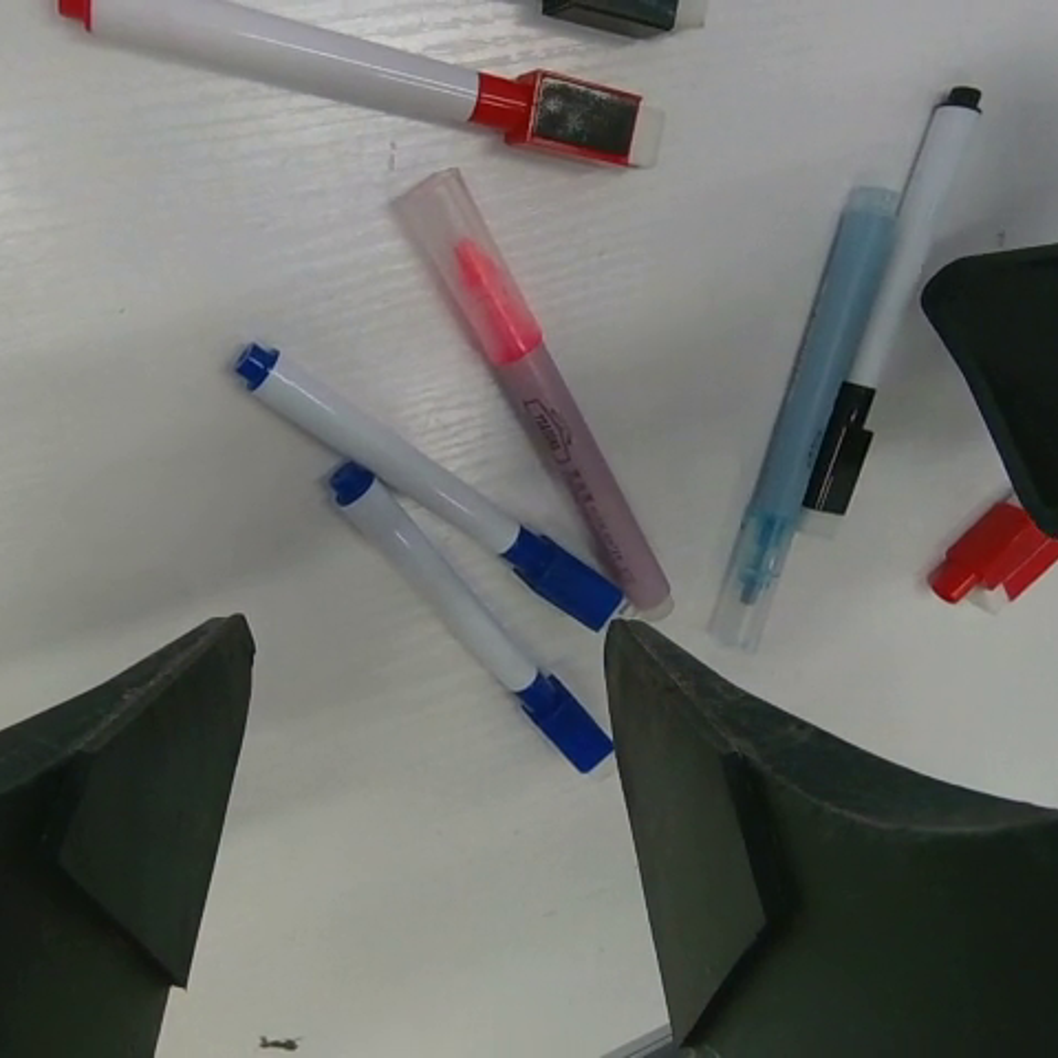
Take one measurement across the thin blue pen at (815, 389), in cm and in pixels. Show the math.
Real size: about 12.0 cm
Endpoints: (733, 644), (881, 189)
Apparent size = sqrt((881 - 733)^2 + (644 - 189)^2) = 478 px
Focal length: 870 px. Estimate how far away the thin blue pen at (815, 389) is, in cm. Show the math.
Distance = focal length * real size / apparent size = 870 * 12.0 / 478 = 21.8 cm
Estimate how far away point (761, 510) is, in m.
0.223
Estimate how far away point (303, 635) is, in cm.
19.4
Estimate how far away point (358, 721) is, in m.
0.208
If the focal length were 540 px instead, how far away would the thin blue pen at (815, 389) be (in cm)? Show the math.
Distance = focal length * real size / apparent size = 540 * 12.0 / 478 = 13.6 cm
